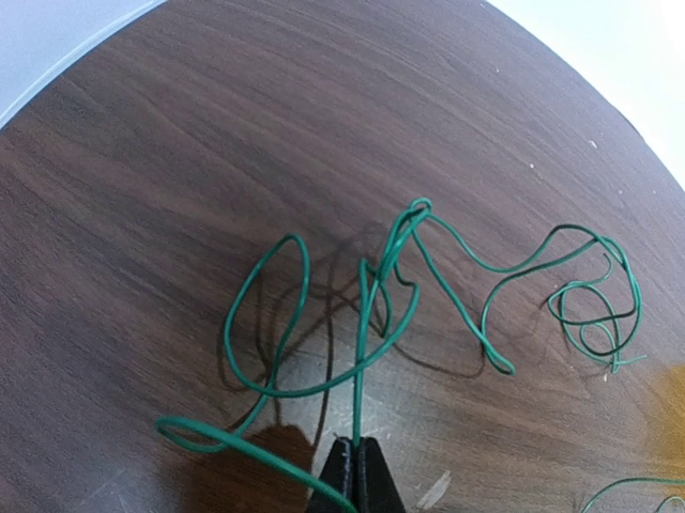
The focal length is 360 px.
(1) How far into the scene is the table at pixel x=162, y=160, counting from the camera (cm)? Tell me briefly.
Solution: About 13.7 centimeters from the camera.
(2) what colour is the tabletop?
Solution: it's dark brown with a wood grain look.
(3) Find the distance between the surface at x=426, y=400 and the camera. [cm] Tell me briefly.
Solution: Estimated at 14.0 centimeters.
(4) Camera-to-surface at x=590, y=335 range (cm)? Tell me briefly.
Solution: 19.1 centimeters, roughly.
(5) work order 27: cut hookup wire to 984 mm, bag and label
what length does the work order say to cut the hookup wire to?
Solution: 984 mm
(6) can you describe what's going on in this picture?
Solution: a tangled, looping green wire sits over a round-edged brown wood-grain surface, casting shadows on it. the dark tips of a gripper show at the bottom, with a bit more green wire and a blurry yellow patch at the right edge.
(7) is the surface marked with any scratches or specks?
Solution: yes, there are a few light specks and scuffs on it.
